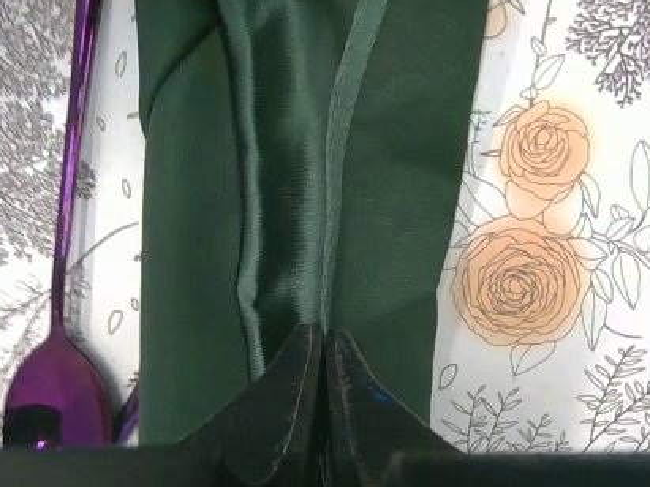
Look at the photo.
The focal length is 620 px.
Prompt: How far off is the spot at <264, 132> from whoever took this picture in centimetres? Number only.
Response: 18.2

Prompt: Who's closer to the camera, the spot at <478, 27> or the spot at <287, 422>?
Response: spot at <287, 422>

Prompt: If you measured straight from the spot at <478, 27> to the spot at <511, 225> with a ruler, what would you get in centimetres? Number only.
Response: 5.8

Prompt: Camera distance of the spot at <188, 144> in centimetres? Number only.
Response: 18.6

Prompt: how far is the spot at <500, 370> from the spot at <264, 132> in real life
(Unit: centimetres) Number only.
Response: 10.3

